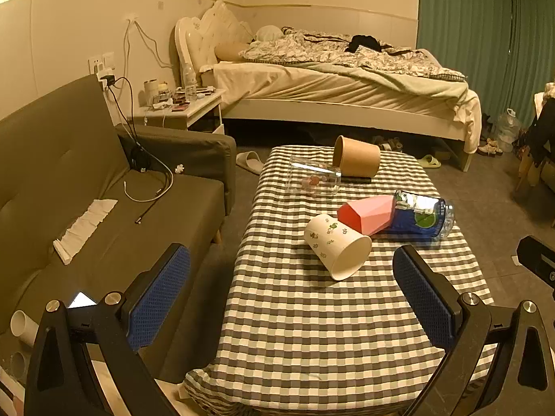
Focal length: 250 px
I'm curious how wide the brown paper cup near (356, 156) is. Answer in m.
0.075 m.
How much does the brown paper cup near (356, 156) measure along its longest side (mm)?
106 mm.
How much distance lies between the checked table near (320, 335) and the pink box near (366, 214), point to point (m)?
0.184 m.
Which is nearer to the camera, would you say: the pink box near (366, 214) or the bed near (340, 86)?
The pink box.
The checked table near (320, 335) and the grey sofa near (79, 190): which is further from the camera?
The grey sofa.
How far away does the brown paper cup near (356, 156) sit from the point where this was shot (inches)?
19.3 in.
